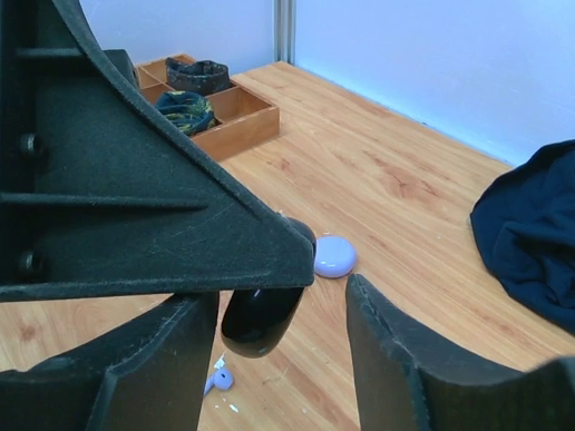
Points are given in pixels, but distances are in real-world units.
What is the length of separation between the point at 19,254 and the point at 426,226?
1.480 ft

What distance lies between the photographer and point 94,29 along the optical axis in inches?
25.94

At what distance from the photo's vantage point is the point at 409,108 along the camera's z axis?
28.69 inches

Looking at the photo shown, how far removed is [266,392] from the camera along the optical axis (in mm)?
340

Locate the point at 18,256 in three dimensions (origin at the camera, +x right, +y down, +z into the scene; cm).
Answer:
(-6.5, 1.0, 10.5)

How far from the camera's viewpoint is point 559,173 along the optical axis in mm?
438

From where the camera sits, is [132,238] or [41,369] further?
[132,238]

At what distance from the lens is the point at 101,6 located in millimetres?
651

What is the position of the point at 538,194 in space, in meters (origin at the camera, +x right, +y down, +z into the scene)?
(0.271, -0.023, 0.457)

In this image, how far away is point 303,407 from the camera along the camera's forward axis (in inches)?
13.04

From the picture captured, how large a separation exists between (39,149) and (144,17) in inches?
26.68

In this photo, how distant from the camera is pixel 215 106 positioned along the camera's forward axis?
2.148 ft

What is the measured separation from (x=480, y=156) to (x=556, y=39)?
0.557 feet

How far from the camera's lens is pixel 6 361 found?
35.9cm

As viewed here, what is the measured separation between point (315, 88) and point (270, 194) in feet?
1.066

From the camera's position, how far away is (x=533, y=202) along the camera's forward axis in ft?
1.510

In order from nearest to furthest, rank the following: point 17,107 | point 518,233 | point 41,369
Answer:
point 41,369 < point 17,107 < point 518,233

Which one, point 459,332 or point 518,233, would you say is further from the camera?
point 518,233

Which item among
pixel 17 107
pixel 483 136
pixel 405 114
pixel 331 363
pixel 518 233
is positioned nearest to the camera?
pixel 17 107

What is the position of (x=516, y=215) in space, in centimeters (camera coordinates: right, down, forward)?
(25.0, 0.0, 46.4)

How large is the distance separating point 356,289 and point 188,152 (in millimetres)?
62

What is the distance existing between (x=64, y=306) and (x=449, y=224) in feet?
1.362

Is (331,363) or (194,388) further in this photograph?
(331,363)
